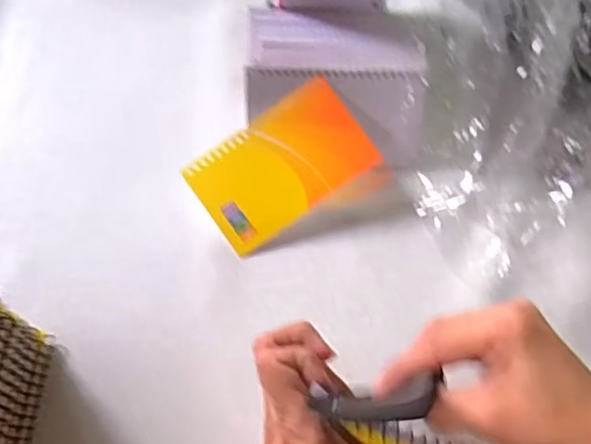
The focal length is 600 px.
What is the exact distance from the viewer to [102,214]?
472 millimetres

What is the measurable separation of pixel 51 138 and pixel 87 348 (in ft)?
0.641

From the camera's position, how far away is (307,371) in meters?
0.308

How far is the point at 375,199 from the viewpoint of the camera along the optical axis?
460 millimetres

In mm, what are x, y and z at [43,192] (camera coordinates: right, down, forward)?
(-196, -23, 470)

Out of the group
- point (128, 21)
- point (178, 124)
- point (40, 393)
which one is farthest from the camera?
point (128, 21)

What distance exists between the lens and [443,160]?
0.469 meters

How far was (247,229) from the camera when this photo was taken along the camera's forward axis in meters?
0.444

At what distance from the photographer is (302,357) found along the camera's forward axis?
12.17 inches

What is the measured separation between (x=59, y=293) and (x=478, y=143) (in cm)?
32.8

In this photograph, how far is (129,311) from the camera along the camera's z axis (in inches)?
16.25

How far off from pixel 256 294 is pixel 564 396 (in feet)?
0.685

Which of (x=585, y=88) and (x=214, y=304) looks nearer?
(x=214, y=304)

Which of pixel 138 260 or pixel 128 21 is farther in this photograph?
pixel 128 21

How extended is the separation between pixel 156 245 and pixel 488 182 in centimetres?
25.7

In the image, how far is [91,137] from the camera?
50.9cm

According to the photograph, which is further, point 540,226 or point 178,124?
point 178,124

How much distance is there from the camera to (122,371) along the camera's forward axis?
1.268ft

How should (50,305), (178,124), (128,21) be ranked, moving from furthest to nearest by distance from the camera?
(128,21), (178,124), (50,305)

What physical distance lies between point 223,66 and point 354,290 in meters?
0.257

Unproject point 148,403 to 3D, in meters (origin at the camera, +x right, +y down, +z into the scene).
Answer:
(-0.091, 0.112, 0.375)

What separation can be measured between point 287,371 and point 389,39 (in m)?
0.292

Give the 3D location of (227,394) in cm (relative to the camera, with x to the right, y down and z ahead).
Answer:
(-4.2, 10.7, 37.6)
